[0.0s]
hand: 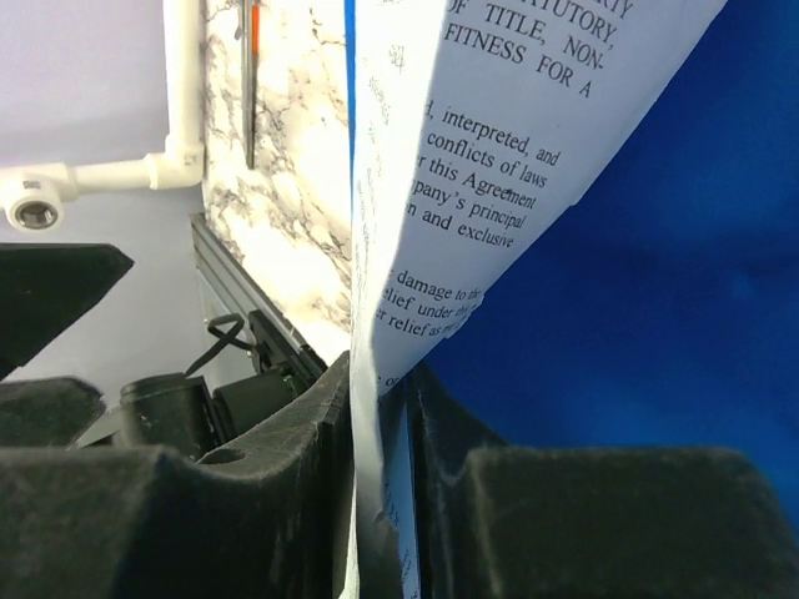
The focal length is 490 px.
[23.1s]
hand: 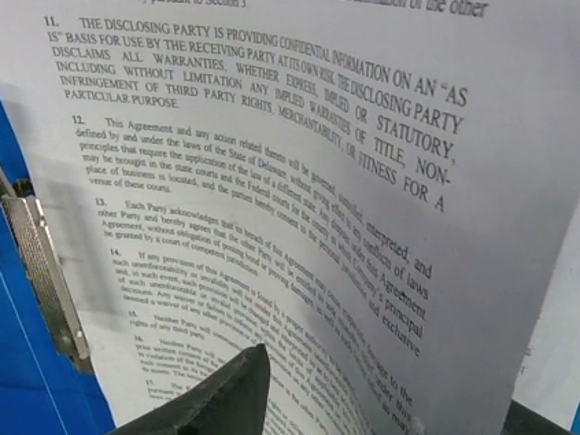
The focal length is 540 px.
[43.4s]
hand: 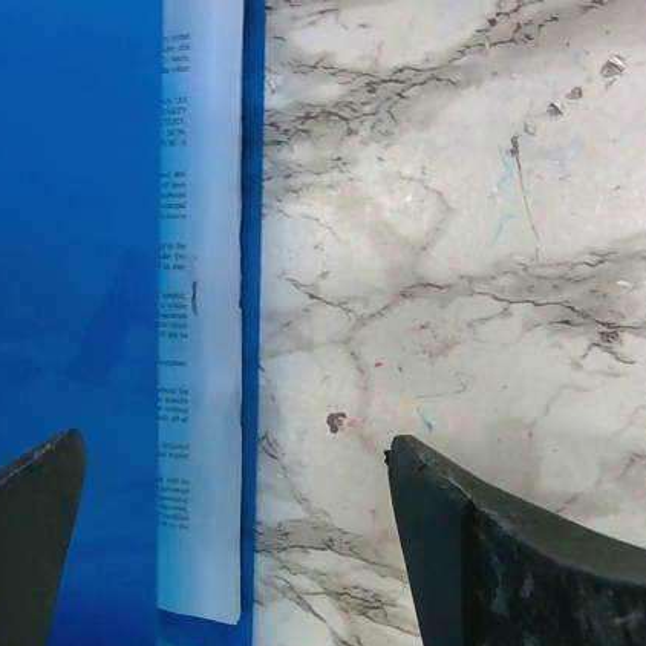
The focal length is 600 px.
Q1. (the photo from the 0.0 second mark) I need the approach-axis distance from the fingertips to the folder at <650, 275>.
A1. ~1.5 centimeters

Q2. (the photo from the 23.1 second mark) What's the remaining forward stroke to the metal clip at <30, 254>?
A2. ~5.3 centimeters

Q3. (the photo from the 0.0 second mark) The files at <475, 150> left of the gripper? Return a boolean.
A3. false

